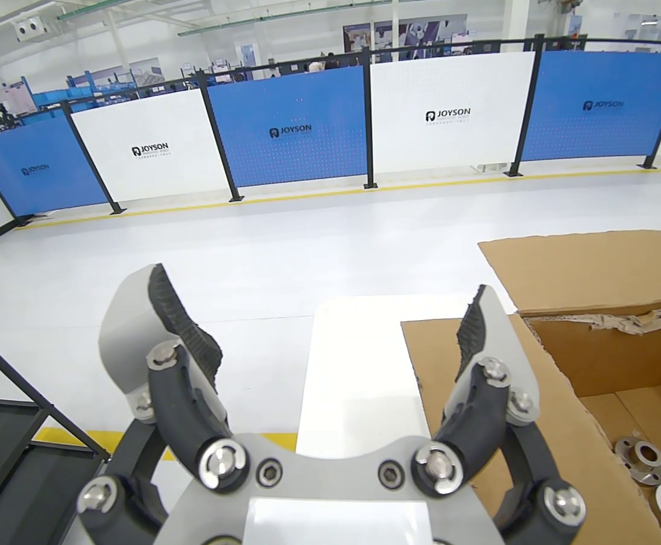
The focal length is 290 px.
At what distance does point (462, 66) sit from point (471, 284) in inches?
77.03

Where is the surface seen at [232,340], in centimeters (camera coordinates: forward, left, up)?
(144.1, 49.3, -34.5)

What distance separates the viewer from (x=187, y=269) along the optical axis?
6.632 feet

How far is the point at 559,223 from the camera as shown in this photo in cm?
209.3

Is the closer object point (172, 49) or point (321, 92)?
point (321, 92)

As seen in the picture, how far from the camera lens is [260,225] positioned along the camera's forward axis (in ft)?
8.226

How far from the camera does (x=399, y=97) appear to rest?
249.5cm

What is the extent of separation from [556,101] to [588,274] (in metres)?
3.132

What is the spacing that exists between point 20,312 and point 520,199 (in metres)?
3.914

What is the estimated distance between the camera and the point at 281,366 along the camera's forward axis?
1287 mm

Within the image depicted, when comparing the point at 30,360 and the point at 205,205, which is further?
the point at 205,205

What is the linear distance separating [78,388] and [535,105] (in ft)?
12.606

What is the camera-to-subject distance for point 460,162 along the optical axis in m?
2.803

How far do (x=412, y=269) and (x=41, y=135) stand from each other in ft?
12.574

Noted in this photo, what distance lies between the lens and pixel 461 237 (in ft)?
6.763

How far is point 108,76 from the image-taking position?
765.9 centimetres

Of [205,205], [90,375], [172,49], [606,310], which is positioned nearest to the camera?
[606,310]

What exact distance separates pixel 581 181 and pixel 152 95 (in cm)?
423.5

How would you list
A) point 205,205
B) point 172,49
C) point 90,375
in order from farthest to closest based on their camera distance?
point 172,49 → point 205,205 → point 90,375

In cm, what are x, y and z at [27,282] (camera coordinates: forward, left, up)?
(210.2, 238.4, -7.6)

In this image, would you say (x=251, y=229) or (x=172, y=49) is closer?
(x=251, y=229)

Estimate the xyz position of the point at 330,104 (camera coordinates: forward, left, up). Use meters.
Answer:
(2.540, -0.003, 1.494)

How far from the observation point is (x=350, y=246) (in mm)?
2090
